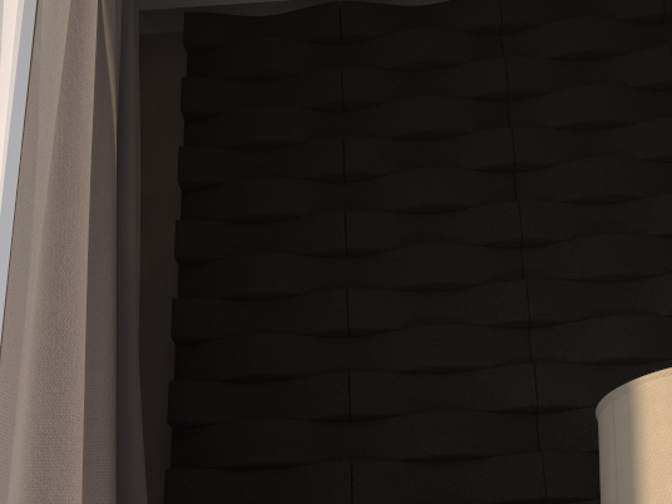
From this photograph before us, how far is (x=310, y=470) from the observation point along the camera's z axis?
7.59 feet

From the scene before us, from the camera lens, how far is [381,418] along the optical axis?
2371 mm

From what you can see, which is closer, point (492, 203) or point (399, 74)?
point (492, 203)

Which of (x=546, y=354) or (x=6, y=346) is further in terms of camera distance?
(x=546, y=354)

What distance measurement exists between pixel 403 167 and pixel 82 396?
122 cm

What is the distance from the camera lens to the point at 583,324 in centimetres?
240

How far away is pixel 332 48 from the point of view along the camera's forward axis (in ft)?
9.26

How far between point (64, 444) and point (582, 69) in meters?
1.69

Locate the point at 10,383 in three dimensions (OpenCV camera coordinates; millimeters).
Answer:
(-428, 173, 1452)

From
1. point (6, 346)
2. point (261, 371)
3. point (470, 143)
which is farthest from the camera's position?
point (470, 143)

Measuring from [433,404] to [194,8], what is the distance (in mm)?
1283

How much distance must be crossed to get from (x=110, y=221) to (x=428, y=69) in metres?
1.17

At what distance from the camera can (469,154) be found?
263 cm

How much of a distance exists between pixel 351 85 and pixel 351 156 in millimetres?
198

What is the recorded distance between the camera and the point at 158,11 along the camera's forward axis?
298 cm

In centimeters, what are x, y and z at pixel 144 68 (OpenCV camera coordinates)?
(-49, -47, 290)

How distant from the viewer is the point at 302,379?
2413 millimetres

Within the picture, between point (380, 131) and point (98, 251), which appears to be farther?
point (380, 131)

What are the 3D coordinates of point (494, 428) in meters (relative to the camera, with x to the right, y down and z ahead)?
(0.34, 0.38, 2.32)

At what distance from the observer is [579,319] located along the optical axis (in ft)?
7.93

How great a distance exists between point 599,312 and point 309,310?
25.5 inches

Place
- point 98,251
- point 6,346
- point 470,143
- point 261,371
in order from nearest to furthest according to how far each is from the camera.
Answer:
point 6,346
point 98,251
point 261,371
point 470,143

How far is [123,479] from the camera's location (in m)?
2.03
